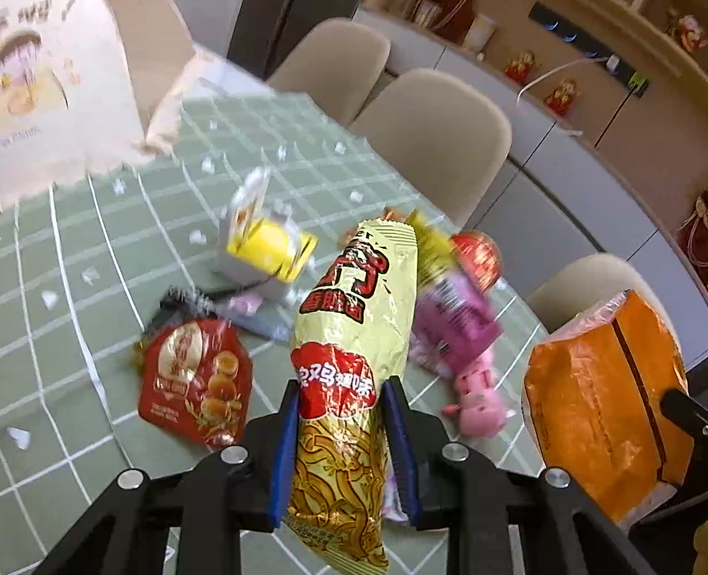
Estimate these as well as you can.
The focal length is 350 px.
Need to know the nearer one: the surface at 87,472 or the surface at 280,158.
the surface at 87,472
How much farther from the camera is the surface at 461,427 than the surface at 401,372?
around 4.5 inches
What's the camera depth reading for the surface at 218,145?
around 14.5 inches
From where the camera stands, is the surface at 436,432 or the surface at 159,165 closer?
the surface at 436,432
